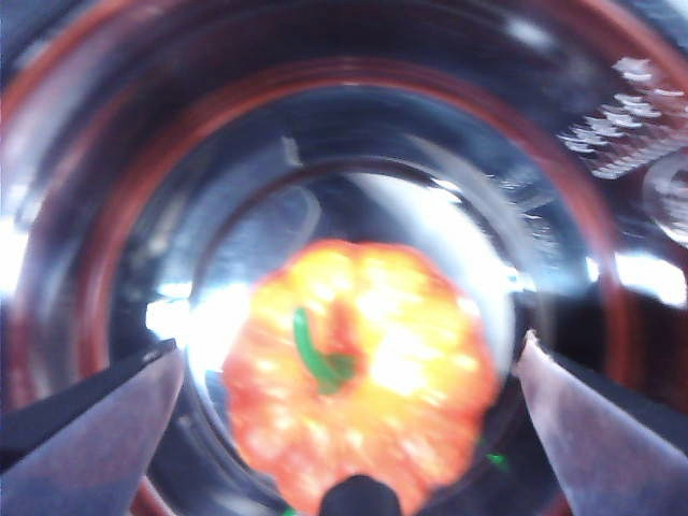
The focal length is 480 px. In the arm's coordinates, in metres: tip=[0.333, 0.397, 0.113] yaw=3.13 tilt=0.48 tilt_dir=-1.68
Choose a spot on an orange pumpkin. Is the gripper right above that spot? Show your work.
Orange pumpkin: pixel (366, 388)
Spot straight below the gripper: (352, 350)
Error right in the picture ≈ 0.003 m
Error up in the picture ≈ -0.009 m
Picture right, in the arm's axes = (cos(yaw), sin(yaw)) = (cos(3.13), sin(3.13)) = (-1.000, 0.012)
Picture up, in the arm's axes = (-sin(yaw), cos(yaw)) = (-0.012, -1.000)
Move = error right × picture right + error up × picture up = 0.003 × (-1.000, 0.012) + (-0.009) × (-0.012, -1.000) = (-0.003, 0.009) m
Target = tip + move = (0.333, 0.397) + (-0.003, 0.009) = (0.330, 0.406) m
Distance to move = √((-0.003)² + 0.009²) = 0.009 m
Lined up (within 0.02 m)? 0.009 < 0.02, so yes
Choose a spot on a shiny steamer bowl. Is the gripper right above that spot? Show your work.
Shiny steamer bowl: pixel (559, 129)
Spot straight below the gripper: (352, 350)
Error right in the picture ≈ 0.066 m
Error up in the picture ≈ 0.069 m
Picture right, in the arm's axes = (cos(yaw), sin(yaw)) = (cos(3.13), sin(3.13)) = (-1.000, 0.012)
Picture up, in the arm's axes = (-sin(yaw), cos(yaw)) = (-0.012, -1.000)
Move = error right × picture right + error up × picture up = 0.066 × (-1.000, 0.012) + 0.069 × (-0.012, -1.000) = (-0.067, -0.068) m
Target = tip + move = (0.333, 0.397) + (-0.067, -0.068) = (0.266, 0.329) m
Distance to move = √((-0.067)² + (-0.068)²) = 0.095 m
Lined up (within 0.02 m)? 0.095 ≥ 0.02, so no
